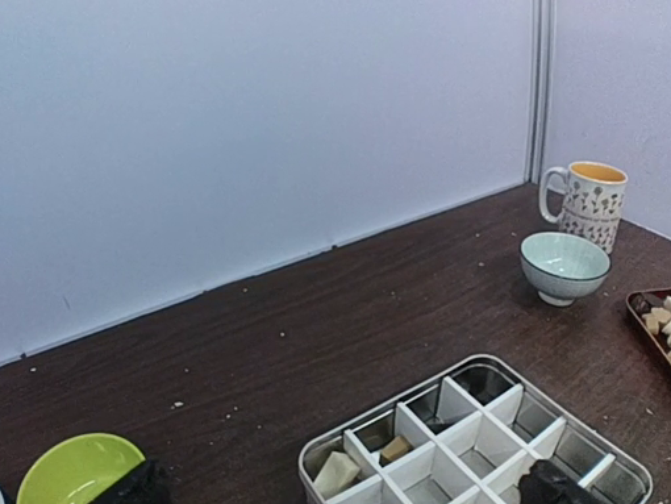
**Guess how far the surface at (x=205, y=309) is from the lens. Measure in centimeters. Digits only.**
53

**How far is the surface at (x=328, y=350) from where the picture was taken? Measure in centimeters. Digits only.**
45

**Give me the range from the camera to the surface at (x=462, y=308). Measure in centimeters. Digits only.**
49

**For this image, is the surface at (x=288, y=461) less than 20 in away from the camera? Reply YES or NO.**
YES

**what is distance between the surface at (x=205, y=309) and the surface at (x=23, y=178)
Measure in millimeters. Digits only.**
276

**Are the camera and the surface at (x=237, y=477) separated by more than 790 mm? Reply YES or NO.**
NO

